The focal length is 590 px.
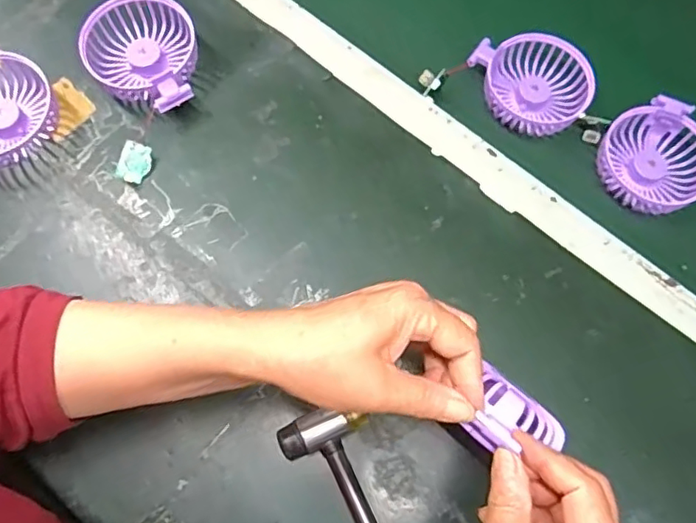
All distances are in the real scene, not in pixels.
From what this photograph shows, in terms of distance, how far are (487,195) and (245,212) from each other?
193 mm

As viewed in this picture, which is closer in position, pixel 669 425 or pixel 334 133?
pixel 669 425

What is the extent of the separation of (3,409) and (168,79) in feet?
0.88

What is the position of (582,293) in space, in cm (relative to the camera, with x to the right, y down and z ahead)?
(17.8, 2.5, 45.1)

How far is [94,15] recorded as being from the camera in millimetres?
475

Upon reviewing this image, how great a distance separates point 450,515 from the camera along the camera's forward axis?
40.1 centimetres

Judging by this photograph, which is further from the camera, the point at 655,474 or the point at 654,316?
the point at 654,316

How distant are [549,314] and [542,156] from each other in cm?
15.3

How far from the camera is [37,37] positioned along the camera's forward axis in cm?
50.8

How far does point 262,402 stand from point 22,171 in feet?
0.87

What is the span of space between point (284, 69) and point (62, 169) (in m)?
0.20

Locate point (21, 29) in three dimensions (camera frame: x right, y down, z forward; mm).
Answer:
(-282, -200, 505)

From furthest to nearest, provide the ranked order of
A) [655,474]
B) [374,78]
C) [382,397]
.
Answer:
1. [374,78]
2. [655,474]
3. [382,397]

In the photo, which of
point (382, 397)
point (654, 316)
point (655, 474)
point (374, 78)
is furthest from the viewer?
point (374, 78)

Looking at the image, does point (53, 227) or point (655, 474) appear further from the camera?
point (53, 227)

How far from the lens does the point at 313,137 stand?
483 millimetres

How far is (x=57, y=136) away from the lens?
1.570ft

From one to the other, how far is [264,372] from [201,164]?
23.3 cm

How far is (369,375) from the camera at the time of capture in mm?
297

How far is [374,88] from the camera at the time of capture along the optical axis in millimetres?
503

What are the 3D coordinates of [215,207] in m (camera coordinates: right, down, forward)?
(-0.104, -0.043, 0.464)

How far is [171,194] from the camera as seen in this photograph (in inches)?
18.37

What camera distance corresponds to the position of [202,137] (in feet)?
1.58
